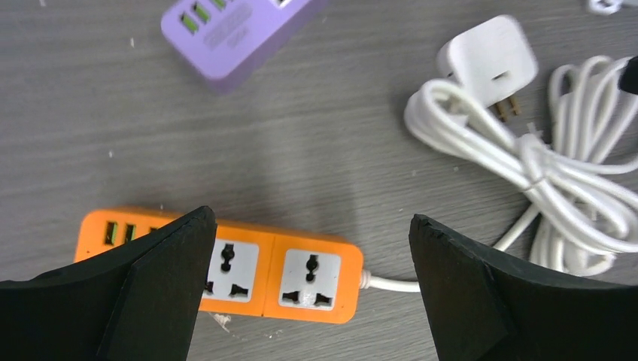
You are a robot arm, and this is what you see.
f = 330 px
Should someone who says the orange socket block at (113, 226) appears left of the gripper in the wrist camera view be corrected?

no

Which would a vertical shutter slit moving right-to-left across the frame expose last, the purple power strip at (226, 34) or the white adapter plug at (486, 59)?

the purple power strip

Slicing the image top to bottom at a point between the white adapter plug at (486, 59) and the orange socket block at (113, 226), would the orange socket block at (113, 226) be in the left or right half?

left

To close the sideways distance to the purple power strip at (226, 34), should the arm shift left or right as seen by the wrist camera?

left

